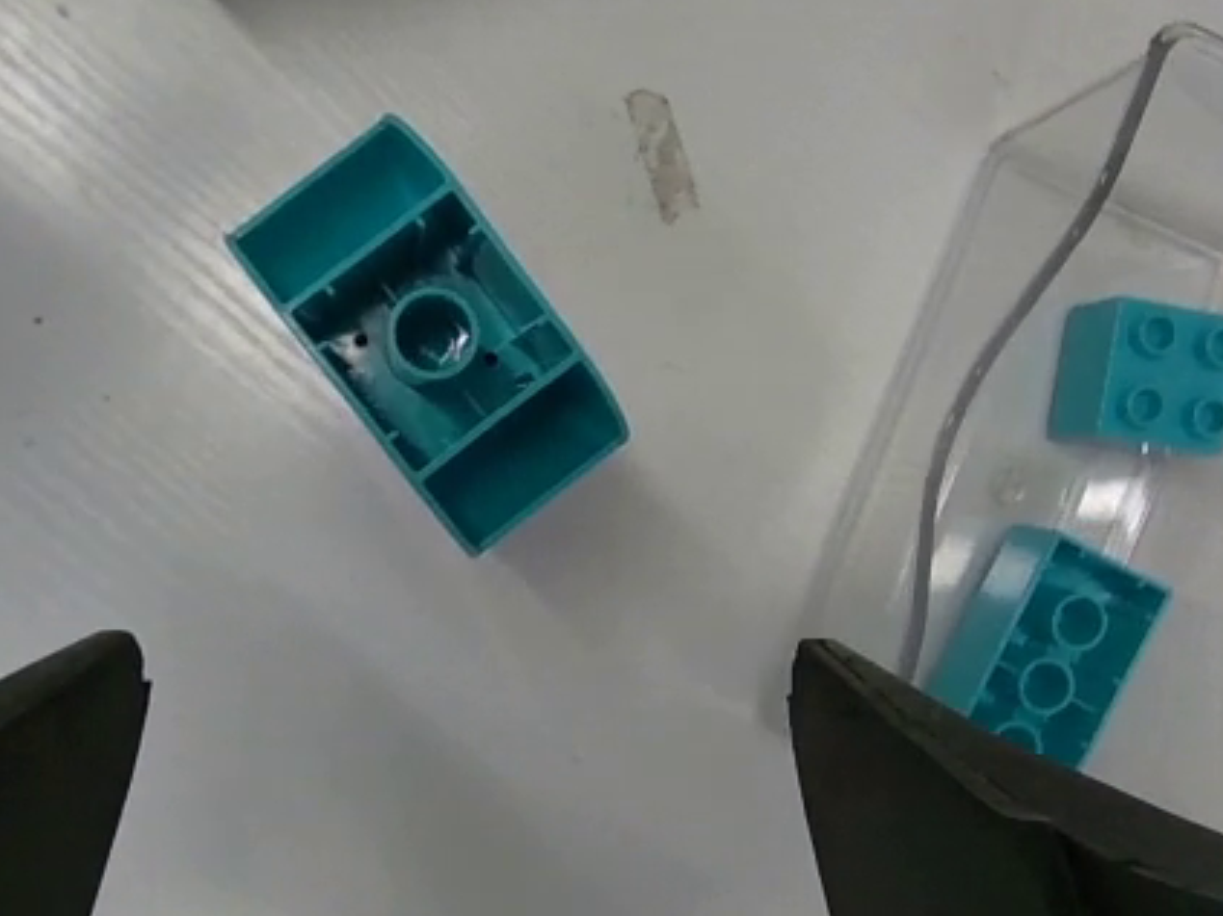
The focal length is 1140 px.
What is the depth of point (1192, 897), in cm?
6.5
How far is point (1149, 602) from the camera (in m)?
0.25
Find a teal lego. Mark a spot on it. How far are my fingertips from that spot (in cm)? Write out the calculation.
Where the fingertips would meet: pixel (460, 660), depth ~ 14.9 cm
Teal lego: pixel (380, 264), depth ~ 16.3 cm
Forward = object depth - fingertip depth = 16.3 - 14.9 = 1.4 cm
Right of the fingertips ~ -1.2 cm
Down from the fingertips ~ -5.5 cm
Distance = sqrt(forward**2 + right**2 + down**2) = sqrt(1.4**2 + (-1.2)**2 + (-5.5)**2) = 5.8 cm
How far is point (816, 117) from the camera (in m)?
0.26
